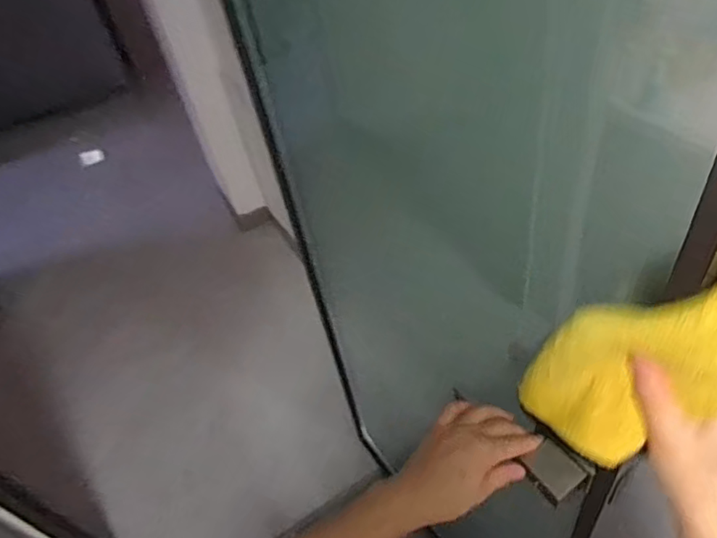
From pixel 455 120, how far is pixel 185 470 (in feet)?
4.473

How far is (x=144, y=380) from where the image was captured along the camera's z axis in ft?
6.493

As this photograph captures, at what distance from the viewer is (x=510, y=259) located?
5.038 ft

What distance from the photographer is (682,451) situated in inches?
13.63

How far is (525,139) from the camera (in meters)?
1.365

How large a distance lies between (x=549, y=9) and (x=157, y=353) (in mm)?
1618

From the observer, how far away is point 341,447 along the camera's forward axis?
6.510 feet

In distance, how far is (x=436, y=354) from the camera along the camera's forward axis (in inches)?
63.73

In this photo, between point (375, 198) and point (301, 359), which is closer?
point (375, 198)

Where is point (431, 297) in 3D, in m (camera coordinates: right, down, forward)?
(0.211, 0.081, 1.601)

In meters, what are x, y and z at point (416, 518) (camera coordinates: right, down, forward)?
(0.050, 0.212, 0.483)

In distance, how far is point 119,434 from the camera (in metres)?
1.888

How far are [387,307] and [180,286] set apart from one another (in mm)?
895

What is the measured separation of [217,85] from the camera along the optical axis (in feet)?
6.581

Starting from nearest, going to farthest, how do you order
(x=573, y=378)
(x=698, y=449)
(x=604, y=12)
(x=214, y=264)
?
1. (x=698, y=449)
2. (x=573, y=378)
3. (x=604, y=12)
4. (x=214, y=264)

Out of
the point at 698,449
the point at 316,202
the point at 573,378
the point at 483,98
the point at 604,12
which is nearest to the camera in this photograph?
the point at 698,449

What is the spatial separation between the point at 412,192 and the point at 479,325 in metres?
0.427

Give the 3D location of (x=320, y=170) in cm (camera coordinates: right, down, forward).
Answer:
(-8.9, -24.4, 141.3)

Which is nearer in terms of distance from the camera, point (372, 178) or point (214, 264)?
point (372, 178)

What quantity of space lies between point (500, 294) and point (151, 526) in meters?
1.251

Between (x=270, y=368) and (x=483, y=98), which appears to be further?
(x=270, y=368)

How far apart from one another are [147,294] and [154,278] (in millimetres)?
73

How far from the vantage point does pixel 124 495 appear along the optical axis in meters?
1.826
